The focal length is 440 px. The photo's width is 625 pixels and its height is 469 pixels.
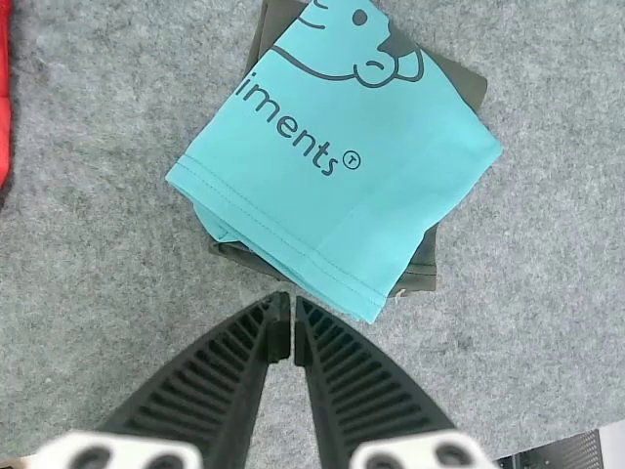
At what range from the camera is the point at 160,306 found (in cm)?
27.8

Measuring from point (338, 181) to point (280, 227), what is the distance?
47 millimetres

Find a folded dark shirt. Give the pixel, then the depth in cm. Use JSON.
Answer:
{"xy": [425, 265], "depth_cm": 30.0}

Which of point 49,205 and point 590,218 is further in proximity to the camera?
point 590,218

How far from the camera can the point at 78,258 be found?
0.264 metres

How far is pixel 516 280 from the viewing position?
34.9cm

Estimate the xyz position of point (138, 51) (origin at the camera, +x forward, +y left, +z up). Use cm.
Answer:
(26.6, 11.1, 11.1)

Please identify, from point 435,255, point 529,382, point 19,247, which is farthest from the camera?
point 529,382

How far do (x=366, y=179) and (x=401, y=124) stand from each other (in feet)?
0.143

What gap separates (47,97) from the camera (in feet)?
0.837

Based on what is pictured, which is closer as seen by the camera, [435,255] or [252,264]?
[252,264]

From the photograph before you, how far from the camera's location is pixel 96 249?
0.266 m

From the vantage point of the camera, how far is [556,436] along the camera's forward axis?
36.5cm

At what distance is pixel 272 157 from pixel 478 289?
193 millimetres

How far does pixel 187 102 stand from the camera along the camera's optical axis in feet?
0.903

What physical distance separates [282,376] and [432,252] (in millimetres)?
134

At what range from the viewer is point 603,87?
35.9 centimetres

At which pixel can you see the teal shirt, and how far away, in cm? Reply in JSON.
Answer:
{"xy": [342, 166], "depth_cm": 26.6}

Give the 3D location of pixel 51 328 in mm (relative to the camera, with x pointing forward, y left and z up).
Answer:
(262, 160, -55)
